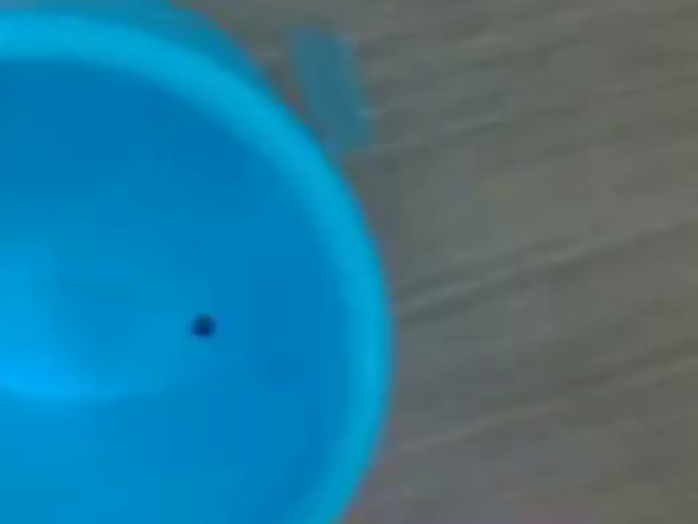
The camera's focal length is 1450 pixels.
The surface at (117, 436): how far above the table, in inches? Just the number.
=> 0.8
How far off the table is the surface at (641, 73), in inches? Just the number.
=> 0.0
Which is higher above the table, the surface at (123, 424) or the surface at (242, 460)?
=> surface at (242, 460)
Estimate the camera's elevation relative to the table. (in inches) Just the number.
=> 10.4
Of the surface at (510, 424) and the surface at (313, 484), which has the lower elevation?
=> surface at (510, 424)
